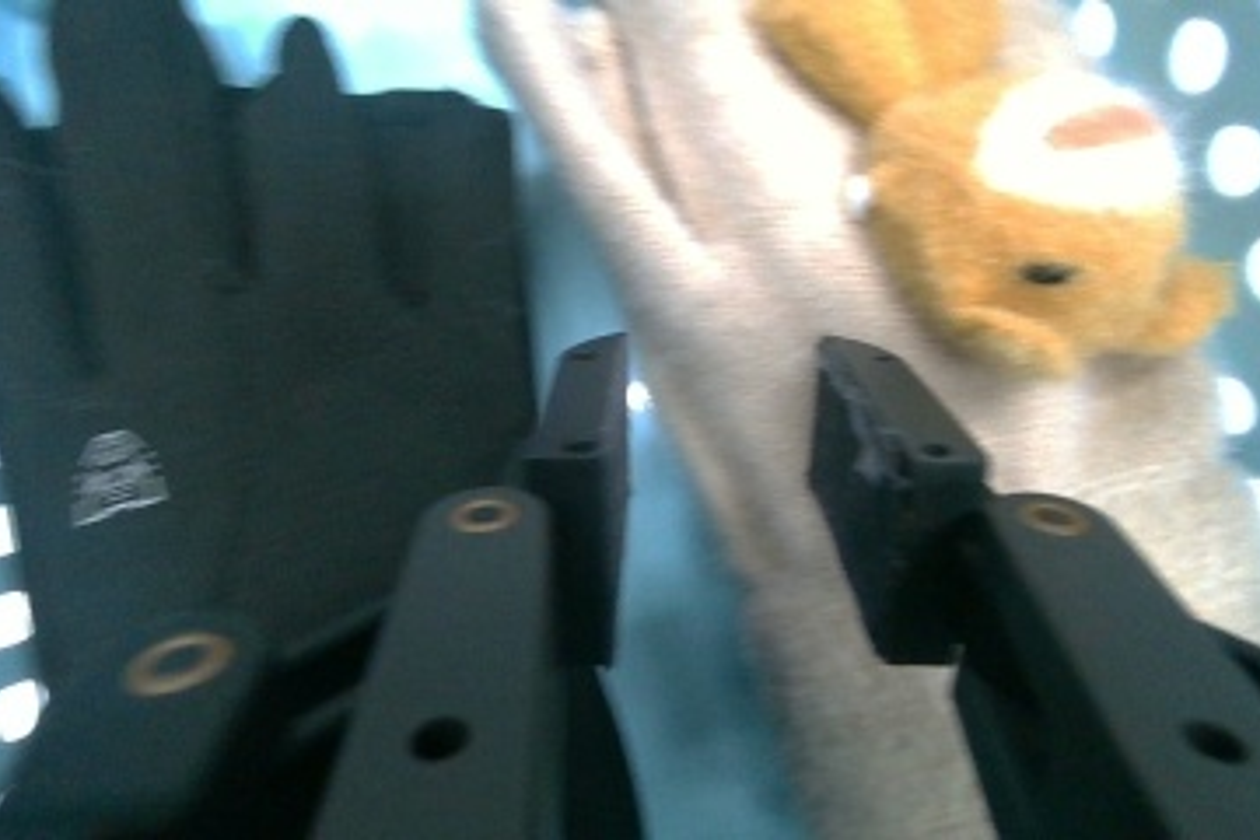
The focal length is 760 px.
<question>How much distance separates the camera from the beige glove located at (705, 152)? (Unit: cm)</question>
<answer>approximately 11.3 centimetres</answer>
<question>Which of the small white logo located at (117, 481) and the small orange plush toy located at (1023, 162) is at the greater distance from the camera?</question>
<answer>the small white logo</answer>
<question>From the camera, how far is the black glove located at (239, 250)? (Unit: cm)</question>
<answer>approximately 12.2 centimetres</answer>
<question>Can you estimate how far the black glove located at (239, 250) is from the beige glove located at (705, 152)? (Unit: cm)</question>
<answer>approximately 7.6 centimetres</answer>
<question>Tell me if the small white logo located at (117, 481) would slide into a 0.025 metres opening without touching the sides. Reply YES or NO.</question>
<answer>YES</answer>
